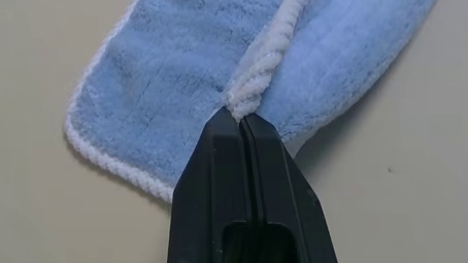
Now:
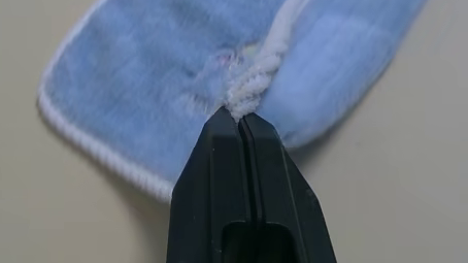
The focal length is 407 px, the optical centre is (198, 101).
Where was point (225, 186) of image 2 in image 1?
on the gripper
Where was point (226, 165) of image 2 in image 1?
on the gripper
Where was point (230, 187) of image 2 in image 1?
on the gripper
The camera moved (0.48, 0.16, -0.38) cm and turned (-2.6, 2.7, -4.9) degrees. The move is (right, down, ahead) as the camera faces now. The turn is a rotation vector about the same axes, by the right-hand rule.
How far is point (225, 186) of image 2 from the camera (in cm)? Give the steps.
Match in image 1: it moves with the camera, so can't triangulate
Depth by eye: about 8.8 cm
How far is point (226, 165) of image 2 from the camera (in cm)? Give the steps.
Match in image 1: it moves with the camera, so can't triangulate
Depth by eye: about 9.3 cm
